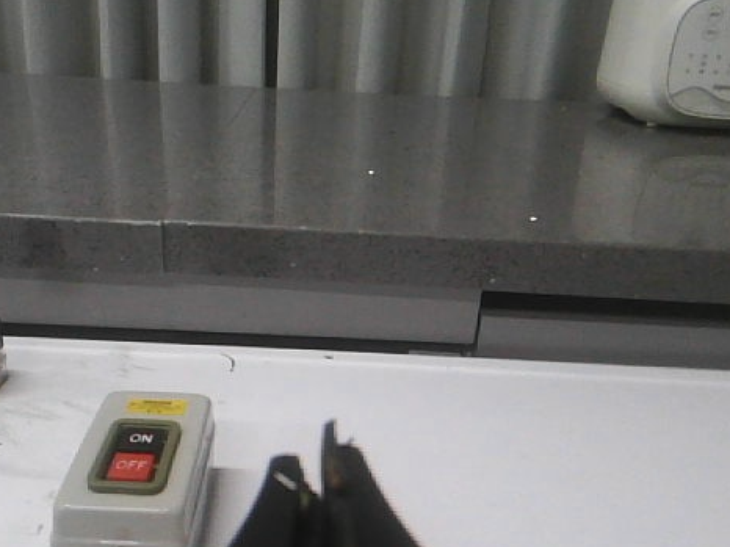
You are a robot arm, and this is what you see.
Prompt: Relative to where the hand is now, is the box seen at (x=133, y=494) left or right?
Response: Left.

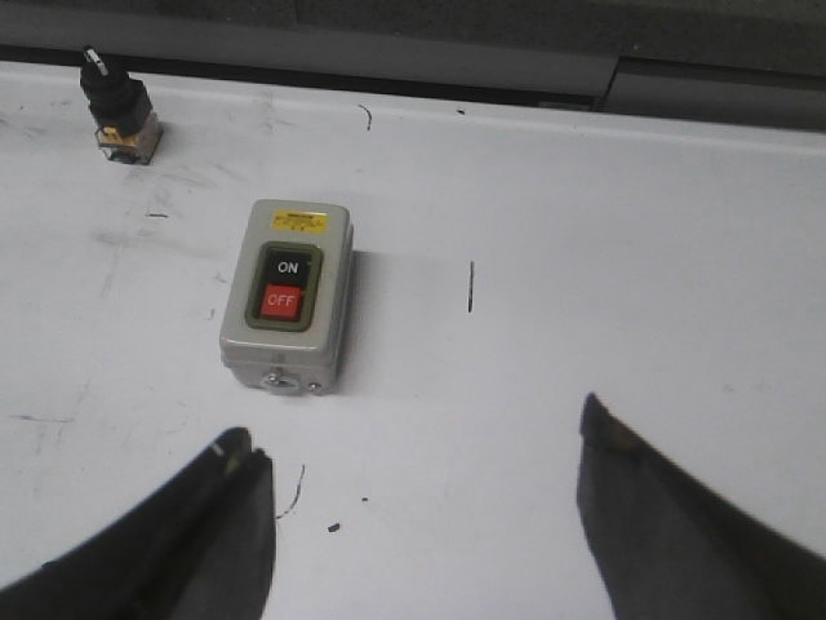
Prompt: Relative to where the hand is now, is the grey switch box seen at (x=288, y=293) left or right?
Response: Left.

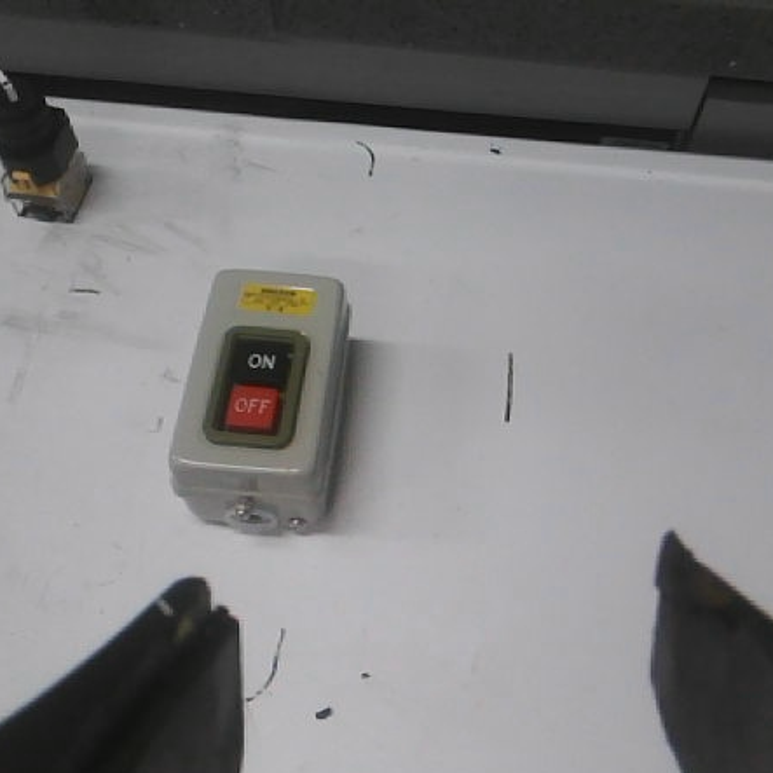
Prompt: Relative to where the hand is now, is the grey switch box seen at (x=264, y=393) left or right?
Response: Left.

